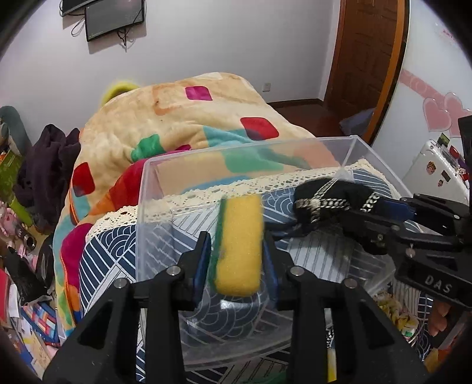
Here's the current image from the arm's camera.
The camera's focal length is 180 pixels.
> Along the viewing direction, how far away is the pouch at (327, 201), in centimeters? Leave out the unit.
13.9
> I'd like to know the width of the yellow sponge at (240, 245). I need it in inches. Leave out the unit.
0.9
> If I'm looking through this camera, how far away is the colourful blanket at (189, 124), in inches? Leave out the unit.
16.2
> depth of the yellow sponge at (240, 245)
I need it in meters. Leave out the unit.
0.098
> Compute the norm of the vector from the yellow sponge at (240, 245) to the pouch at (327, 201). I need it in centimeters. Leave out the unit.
8.7
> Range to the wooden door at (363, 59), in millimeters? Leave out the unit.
1083
